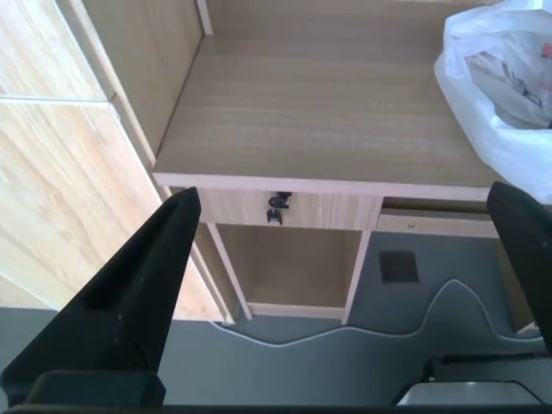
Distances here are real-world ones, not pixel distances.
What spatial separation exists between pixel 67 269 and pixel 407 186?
2.363ft

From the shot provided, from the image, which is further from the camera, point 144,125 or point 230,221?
point 230,221

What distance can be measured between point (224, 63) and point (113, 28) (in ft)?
0.827

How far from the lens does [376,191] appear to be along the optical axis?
0.502 m

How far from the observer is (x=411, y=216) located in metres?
0.575

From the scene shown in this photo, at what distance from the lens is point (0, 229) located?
0.715 metres

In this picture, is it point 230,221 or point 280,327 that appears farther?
point 280,327

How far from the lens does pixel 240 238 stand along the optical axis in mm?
910

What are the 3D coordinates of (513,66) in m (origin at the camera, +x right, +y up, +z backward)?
(0.386, 0.230, -0.600)

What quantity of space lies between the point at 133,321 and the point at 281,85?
57.3 cm

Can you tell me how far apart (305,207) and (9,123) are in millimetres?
384

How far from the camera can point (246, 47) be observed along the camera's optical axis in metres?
0.681

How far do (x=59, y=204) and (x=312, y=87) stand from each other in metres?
0.435

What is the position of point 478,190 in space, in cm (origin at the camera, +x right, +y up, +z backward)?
(26.6, 2.2, -48.5)

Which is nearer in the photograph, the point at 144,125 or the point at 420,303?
the point at 144,125

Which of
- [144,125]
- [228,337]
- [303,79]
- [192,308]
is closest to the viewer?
[144,125]

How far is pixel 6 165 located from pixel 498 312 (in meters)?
1.217

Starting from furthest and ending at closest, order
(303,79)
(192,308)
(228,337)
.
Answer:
(228,337) > (192,308) > (303,79)

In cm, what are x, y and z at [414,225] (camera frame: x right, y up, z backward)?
(22.0, -3.1, -59.6)

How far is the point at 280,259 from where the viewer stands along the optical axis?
109.1cm

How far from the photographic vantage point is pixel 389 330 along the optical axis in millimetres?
1082

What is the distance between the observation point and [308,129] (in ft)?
1.823

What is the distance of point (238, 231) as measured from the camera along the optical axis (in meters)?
0.876
